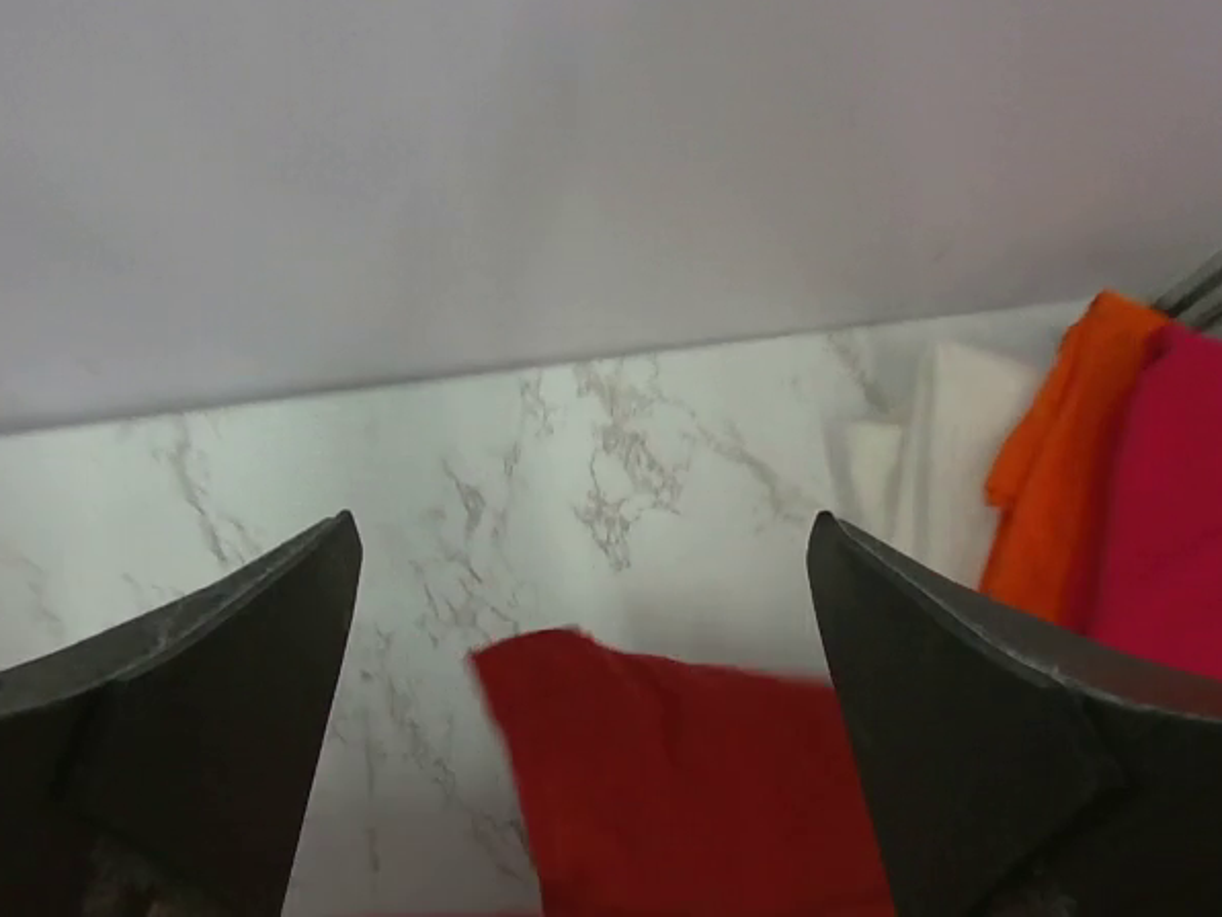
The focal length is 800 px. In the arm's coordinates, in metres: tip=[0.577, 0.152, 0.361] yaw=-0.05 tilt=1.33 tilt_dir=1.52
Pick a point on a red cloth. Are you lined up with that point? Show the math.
Red cloth: pixel (1175, 563)
Where the gripper would land, going straight down: (583, 730)
Offset right in the image ~ 0.252 m
Offset up in the image ~ 0.050 m
Image right, in the arm's axes = (cos(yaw), sin(yaw)) = (cos(-0.05), sin(-0.05)) = (0.999, -0.050)
Image up, in the arm's axes = (-sin(yaw), cos(yaw)) = (0.050, 0.999)
Move = offset right * image right + offset up * image up = 0.252 * (0.999, -0.050) + 0.050 * (0.050, 0.999) = (0.254, 0.037) m
New position = tip + move = (0.577, 0.152) + (0.254, 0.037) = (0.831, 0.189) m
Length of the move = sqrt(0.254**2 + 0.037**2) = 0.257 m
Lined up (within 0.02 m)? 0.257 >= 0.02, so no
